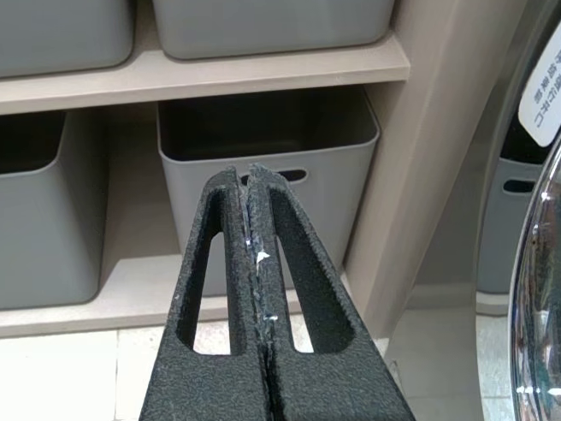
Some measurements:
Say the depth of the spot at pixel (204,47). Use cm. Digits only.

53.2

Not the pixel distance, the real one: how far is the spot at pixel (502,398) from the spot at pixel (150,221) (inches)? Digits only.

25.0

